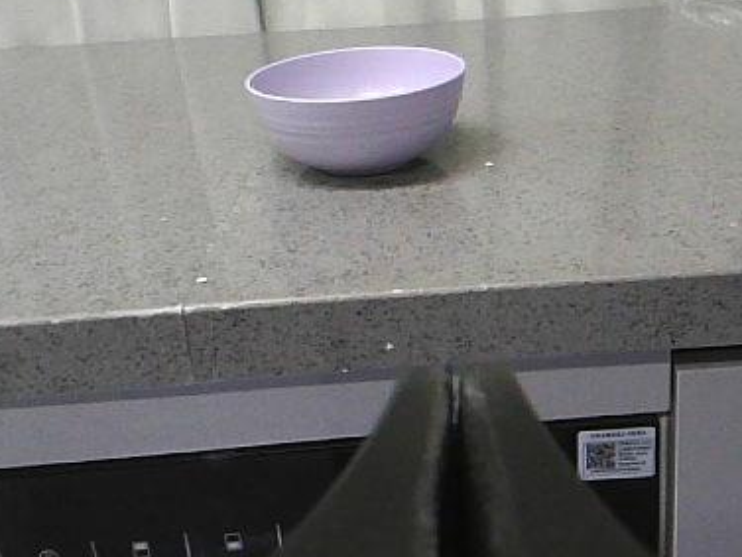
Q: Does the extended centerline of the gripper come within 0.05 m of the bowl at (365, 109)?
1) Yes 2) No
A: 2
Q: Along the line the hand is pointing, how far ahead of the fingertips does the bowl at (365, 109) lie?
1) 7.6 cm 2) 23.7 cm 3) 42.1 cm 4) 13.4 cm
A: 3
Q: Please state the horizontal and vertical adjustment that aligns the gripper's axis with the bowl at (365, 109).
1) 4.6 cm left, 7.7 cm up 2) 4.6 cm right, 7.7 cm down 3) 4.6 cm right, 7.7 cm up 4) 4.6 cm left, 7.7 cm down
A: 4
